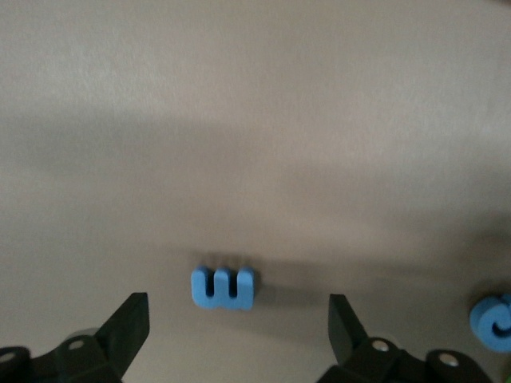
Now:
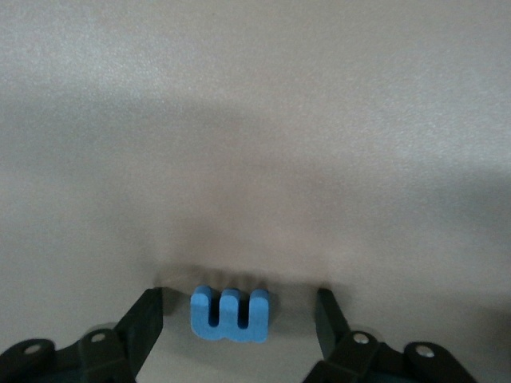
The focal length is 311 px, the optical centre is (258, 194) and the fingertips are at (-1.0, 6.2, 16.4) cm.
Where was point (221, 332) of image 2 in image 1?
[217, 302]
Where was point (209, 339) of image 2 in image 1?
[207, 307]
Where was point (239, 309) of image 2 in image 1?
[230, 283]
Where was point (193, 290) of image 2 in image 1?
[193, 270]
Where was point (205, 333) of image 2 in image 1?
[204, 303]
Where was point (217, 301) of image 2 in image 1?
[212, 278]
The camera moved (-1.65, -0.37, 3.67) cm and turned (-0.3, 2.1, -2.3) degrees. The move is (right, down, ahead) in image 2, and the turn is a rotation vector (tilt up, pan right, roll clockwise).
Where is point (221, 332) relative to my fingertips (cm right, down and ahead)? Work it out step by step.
Same point in image 1: (217, 302)
Lens distortion: small
Without the rotation = (217, 302) rotated by (0.3, -2.1, 2.3) degrees = (201, 299)
Parallax in y = 299 - 332 = -33 px
Pixels from centre = 299 - 194 = 105 px
Depth = (focal length · move down - pixels from centre · move ahead) / parallax = (311 · (-0.37) - 105 · 3.67) / (-33) = (-115.07 - 385.35) / (-33) = -500.42 / (-33) = 15.2 cm
Right of the camera = (x - centre x) · depth / focal length = (221 - 258) · 15.2 / 311 = -1.8 cm
Down from the camera = (y - centre y) · depth / focal length = (332 - 194) · 15.2 / 311 = 6.7 cm
From the fingertips = (right, down, depth) - fingertips = (-1.8, 6.7, 15.2) - (-1.0, 6.2, 16.4) = (-0.8, 0.5, -1.2) cm
Would closing now pinch that exact spot? yes
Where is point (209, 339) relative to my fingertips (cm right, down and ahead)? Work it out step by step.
Same point in image 1: (207, 307)
Lens distortion: small
Without the rotation = (207, 307) rotated by (0.3, -2.1, 2.3) degrees = (191, 304)
Parallax in y = 304 - 339 = -35 px
Pixels from centre = 304 - 194 = 110 px
Depth = (focal length · move down - pixels from centre · move ahead) / parallax = (311 · (-0.37) - 110 · 3.67) / (-35) = (-115.07 - 403.7) / (-35) = -518.77 / (-35) = 14.8 cm
Right of the camera = (x - centre x) · depth / focal length = (209 - 258) · 14.8 / 311 = -2.3 cm
Down from the camera = (y - centre y) · depth / focal length = (339 - 194) · 14.8 / 311 = 6.9 cm
From the fingertips = (right, down, depth) - fingertips = (-2.3, 6.9, 14.8) - (-1.0, 6.2, 16.4) = (-1.3, 0.7, -1.6) cm
Would closing now pinch that exact spot? yes
